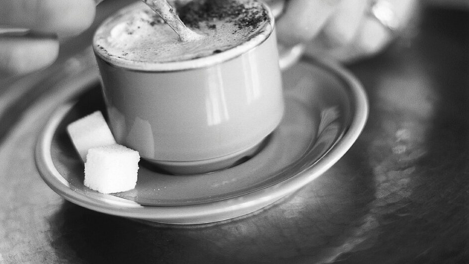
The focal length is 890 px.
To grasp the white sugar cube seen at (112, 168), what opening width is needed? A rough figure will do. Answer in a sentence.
The white sugar cube seen at (112, 168) has a width of 18 mm.
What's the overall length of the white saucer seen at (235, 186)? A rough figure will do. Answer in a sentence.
The physical length of the white saucer seen at (235, 186) comes to roughly 124 mm.
